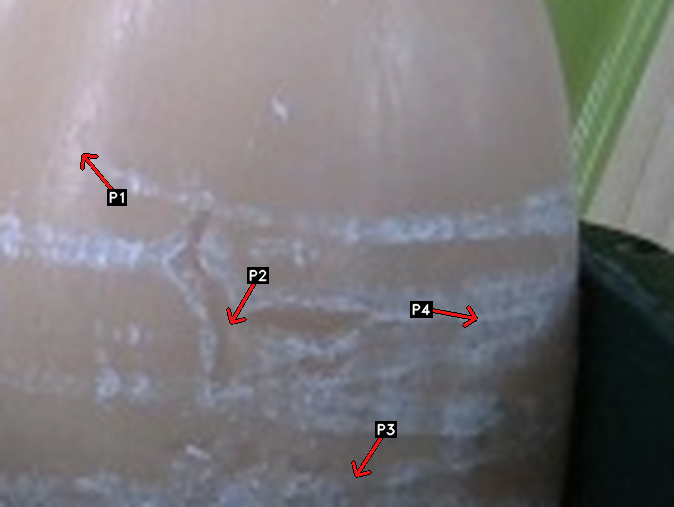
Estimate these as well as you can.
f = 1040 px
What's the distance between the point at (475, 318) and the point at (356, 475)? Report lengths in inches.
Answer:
The point at (475, 318) and the point at (356, 475) are 0.6 in apart.
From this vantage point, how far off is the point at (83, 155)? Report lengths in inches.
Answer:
The camera's distance to the point at (83, 155) comes out to 2.9 in.
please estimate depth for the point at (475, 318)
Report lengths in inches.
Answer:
The distance between the lens and the point at (475, 318) is 3.3 in.
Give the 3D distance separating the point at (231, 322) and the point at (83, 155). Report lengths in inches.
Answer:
The estimated distance from the point at (83, 155) to the point at (231, 322) is 0.7 in.
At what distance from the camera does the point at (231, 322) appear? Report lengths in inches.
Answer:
The z-distance from the camera to the point at (231, 322) is 3.0 in.
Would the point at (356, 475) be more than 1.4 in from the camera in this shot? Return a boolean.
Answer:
True
